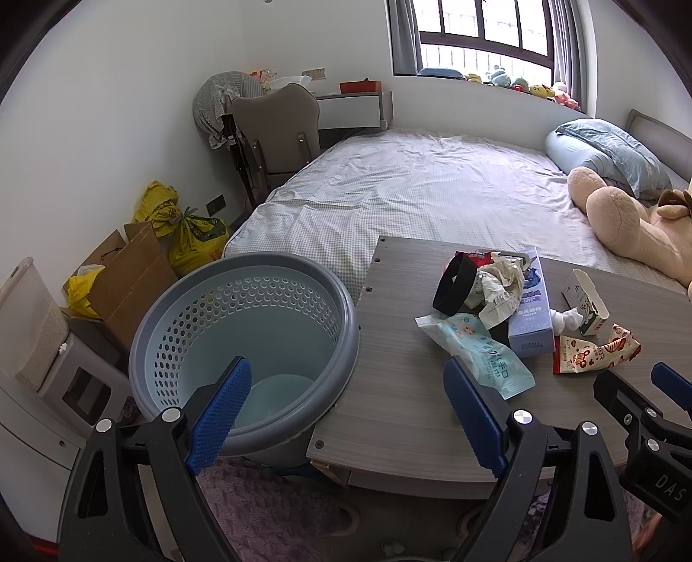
Please compare the spot at pixel (364,272) and the spot at pixel (230,193) and say which is nearer to the camera. Return JSON. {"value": "spot at pixel (364,272)"}
In this picture, how far from the camera is the spot at pixel (296,73) (mm)? Roughly is fine. Return JSON. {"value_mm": 1345}
Is the spot at pixel (299,200) further back in the scene than the spot at pixel (495,372)? Return JSON. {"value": true}
